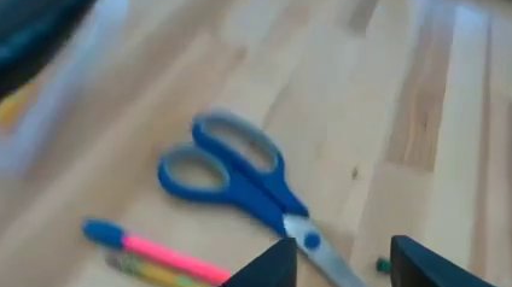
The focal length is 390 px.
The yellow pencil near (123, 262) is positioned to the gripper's left.
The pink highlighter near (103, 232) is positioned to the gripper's left.
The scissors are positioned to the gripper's left.
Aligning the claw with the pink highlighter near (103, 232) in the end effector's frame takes 12.4 centimetres to the left and 3.9 centimetres down.
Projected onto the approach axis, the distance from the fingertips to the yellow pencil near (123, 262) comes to 8.6 centimetres.
